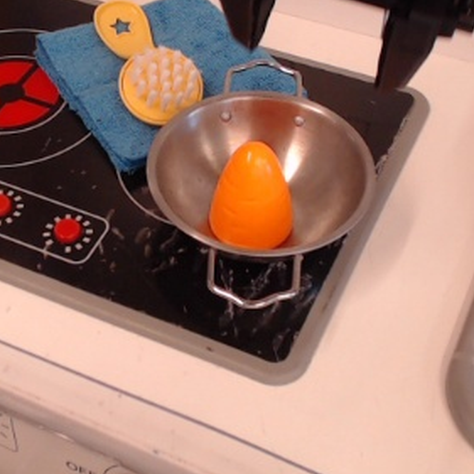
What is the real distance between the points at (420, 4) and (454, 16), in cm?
1.4
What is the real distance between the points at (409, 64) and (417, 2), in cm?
2.9
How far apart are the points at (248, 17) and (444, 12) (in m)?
0.071
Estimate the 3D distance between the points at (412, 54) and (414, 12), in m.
0.019
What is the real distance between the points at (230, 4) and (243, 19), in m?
0.009
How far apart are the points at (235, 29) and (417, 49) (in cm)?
6.9
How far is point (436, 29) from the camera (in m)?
0.342
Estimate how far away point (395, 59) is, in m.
0.365
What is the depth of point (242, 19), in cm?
37.6
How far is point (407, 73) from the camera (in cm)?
37.0
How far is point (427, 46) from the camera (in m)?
0.351
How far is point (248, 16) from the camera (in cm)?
37.3
